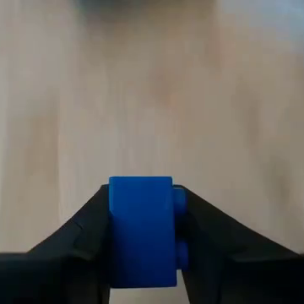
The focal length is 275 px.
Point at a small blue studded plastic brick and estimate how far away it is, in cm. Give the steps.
Position in the image: (140, 230)
Edges: (147, 176), (148, 287)
Apparent size = sqrt((148 - 147)^2 + (287 - 176)^2) = 111 px
Real size: about 3.2 cm
Distance from the camera = focal length * real size / apparent size = 275 * 3.2 / 111 = 7.9 cm
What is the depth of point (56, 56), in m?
0.261
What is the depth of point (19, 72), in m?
0.263
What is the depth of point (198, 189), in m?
0.178
